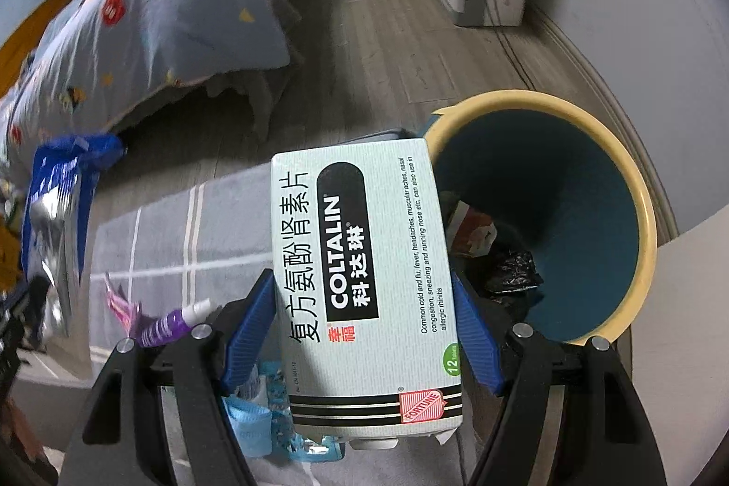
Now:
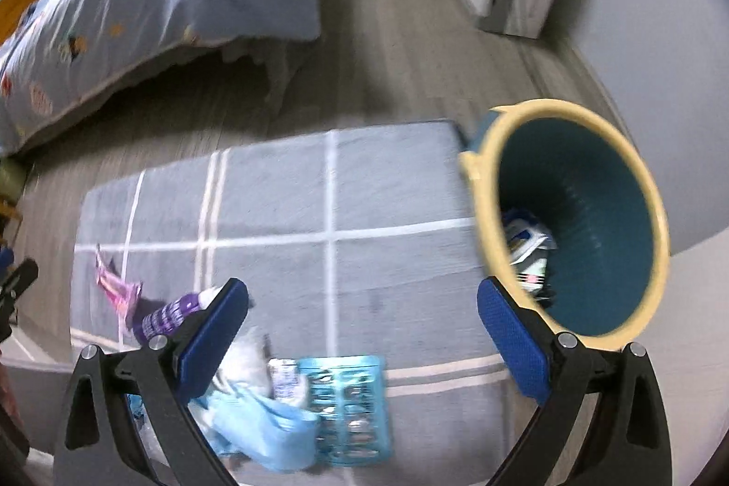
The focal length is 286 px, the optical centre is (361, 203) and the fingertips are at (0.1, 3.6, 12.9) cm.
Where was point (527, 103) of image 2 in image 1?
[472, 100]
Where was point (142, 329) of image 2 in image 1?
[142, 341]
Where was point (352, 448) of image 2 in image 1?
[308, 443]
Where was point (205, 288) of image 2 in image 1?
[189, 304]
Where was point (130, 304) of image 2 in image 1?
[133, 321]
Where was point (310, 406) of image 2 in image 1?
[269, 403]
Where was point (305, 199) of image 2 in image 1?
[265, 222]
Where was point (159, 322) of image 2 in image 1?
[153, 335]
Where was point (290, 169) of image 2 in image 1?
[252, 196]
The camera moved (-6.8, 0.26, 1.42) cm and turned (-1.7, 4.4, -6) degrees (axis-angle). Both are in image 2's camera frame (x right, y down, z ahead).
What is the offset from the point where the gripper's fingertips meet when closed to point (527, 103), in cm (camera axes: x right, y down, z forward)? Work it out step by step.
In image 1: (472, 100)
Lens distortion: too large to triangulate
Estimated depth ≈ 24.2 cm
Right of the camera ≈ 16.8 cm
Down from the camera ≈ -10.2 cm
Offset = (right, down, depth) − fingertips = (16.8, -10.2, 24.2) − (0.1, 3.6, 12.9) = (16.7, -13.8, 11.3) cm
Would the fingertips close on that exact spot? no
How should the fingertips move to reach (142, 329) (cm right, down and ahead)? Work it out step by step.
In image 1: (142, 341)
Lens distortion: too large to triangulate
Estimated depth ≈ 18.4 cm
Right of the camera ≈ -20.0 cm
Down from the camera ≈ 11.5 cm
Offset = (right, down, depth) − fingertips = (-20.0, 11.5, 18.4) − (0.1, 3.6, 12.9) = (-20.1, 7.9, 5.5) cm
Would the fingertips close on that exact spot? no
